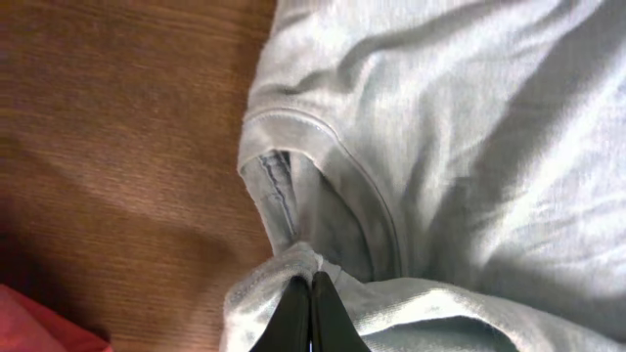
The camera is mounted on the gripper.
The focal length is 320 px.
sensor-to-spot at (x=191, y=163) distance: 14.2 cm
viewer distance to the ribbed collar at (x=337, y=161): 13.5 cm
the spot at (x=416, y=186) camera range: 14.2 cm
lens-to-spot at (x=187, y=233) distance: 14.5 cm
